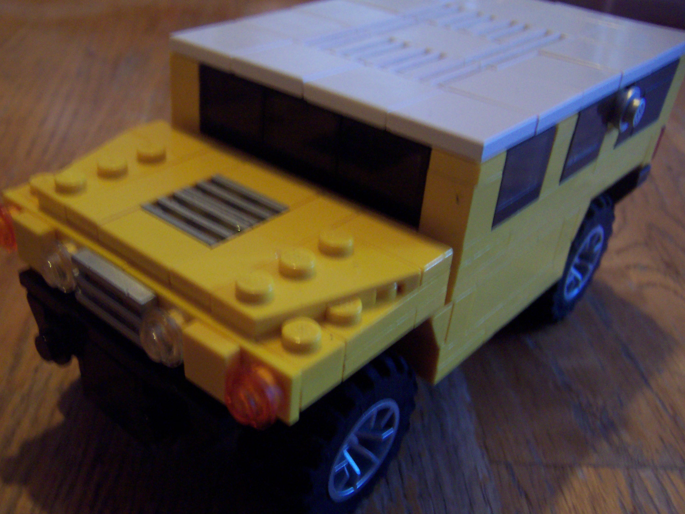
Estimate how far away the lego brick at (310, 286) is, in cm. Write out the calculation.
Edge pixels: (199, 290), (424, 258)
Actual size ≈ 3.0 cm
Size in pixels = √((424 - 199)² + (290 - 258)²) = 227 px
Focal length ≈ 750 px
Distance = focal length × actual size / size in pixels = 750 × 3.0 / 227 = 9.9 cm
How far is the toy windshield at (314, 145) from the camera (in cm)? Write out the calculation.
Edge pixels: (200, 95), (425, 186)
Actual size ≈ 4.0 cm
Size in pixels = √((425 - 200)² + (186 - 95)²) = 243 px
Distance = focal length × actual size / size in pixels = 750 × 4.0 / 243 = 12.3 cm
